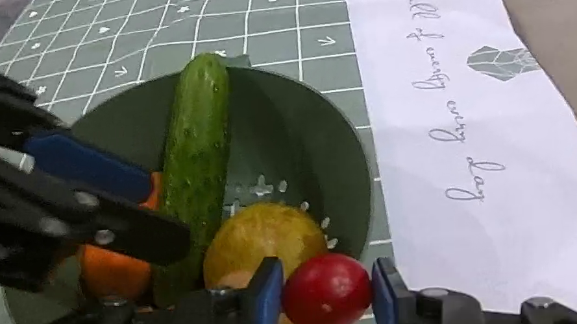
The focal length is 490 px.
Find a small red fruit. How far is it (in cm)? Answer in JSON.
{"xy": [328, 293], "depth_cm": 13.3}
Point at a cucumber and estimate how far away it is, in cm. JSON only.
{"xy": [196, 165], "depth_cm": 24.7}
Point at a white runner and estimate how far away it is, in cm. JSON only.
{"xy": [440, 81], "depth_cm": 37.6}
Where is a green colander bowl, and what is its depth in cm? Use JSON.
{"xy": [336, 139], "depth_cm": 25.1}
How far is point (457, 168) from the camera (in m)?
0.316
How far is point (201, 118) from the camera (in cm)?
25.1
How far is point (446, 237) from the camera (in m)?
0.282
